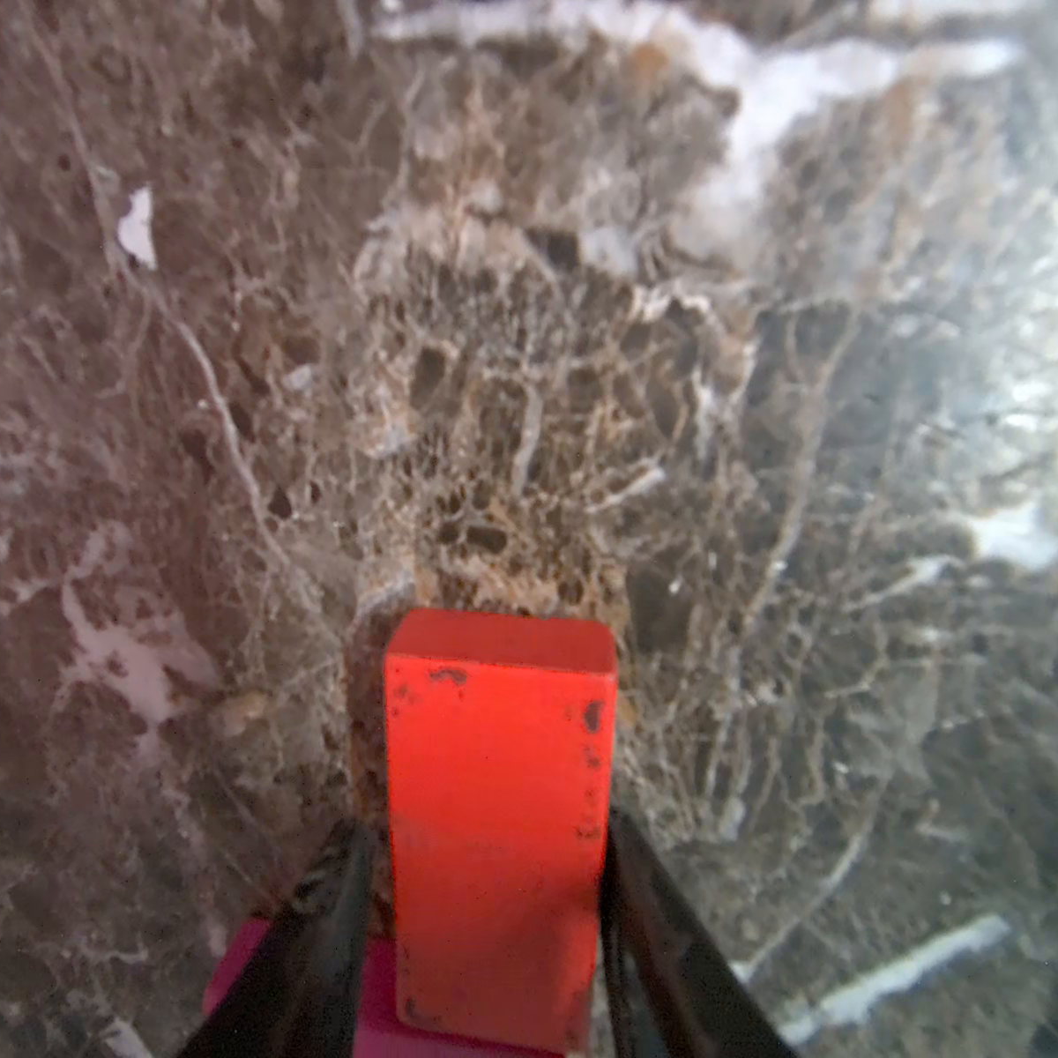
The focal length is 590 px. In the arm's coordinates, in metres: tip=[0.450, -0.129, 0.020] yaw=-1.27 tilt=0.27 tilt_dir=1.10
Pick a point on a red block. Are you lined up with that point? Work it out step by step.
Red block: pixel (500, 805)
Going straight down, the gripper lands at: (480, 848)
Error right in the picture ≈ 0.006 m
Error up in the picture ≈ 0.018 m
Picture right, in the arm's axes = (cos(yaw), sin(yaw)) = (cos(-1.27), sin(-1.27)) = (0.296, -0.955)
Picture up, in the arm's axes = (-sin(yaw), cos(yaw)) = (0.955, 0.296)
Move = error right × picture right + error up × picture up = 0.006 × (0.296, -0.955) + 0.018 × (0.955, 0.296) = (0.019, 0.000) m
New position = tip + move = (0.450, -0.129) + (0.019, 0.000) = (0.469, -0.129) m
Distance to move = √(0.019² + 0.000²) = 0.019 m
Lined up (within 0.02 m)? 0.019 < 0.02, so yes
